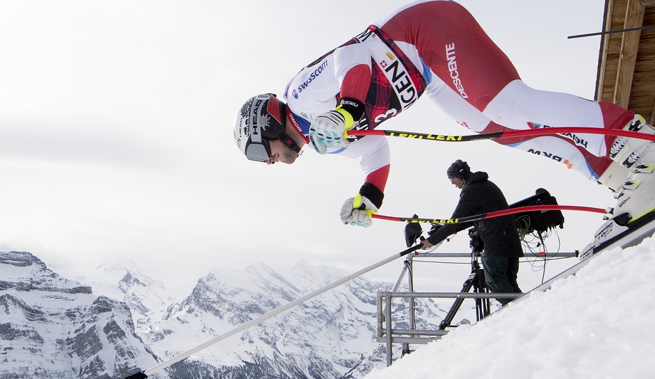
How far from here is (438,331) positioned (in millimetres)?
4087

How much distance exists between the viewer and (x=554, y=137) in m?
2.99

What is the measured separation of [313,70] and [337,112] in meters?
0.56

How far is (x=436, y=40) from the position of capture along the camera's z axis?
10.6 feet

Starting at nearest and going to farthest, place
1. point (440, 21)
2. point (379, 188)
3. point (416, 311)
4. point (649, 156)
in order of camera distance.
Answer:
1. point (649, 156)
2. point (440, 21)
3. point (379, 188)
4. point (416, 311)

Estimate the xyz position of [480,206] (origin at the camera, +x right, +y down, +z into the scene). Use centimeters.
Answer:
(102, 11, 439)

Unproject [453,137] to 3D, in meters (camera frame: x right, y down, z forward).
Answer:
(0.50, -0.21, 2.64)

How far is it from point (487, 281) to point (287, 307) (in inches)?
63.4

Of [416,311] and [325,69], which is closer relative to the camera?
[325,69]

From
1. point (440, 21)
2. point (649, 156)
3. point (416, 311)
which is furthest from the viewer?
point (416, 311)

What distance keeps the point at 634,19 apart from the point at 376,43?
18.4 feet

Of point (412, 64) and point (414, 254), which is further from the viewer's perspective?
point (414, 254)

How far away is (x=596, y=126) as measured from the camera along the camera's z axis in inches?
99.4

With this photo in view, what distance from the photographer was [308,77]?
12.0 feet

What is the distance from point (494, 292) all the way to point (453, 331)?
2.60 m

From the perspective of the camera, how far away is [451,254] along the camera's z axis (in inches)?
219

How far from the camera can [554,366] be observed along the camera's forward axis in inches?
40.4

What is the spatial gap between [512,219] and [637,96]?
20.1 feet

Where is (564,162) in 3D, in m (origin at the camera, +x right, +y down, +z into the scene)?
(1.10, -0.13, 3.07)

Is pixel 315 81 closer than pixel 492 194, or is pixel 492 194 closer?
pixel 315 81

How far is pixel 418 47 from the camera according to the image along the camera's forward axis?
3.35m

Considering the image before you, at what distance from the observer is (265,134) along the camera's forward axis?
12.4ft

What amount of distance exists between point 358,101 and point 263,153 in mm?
810
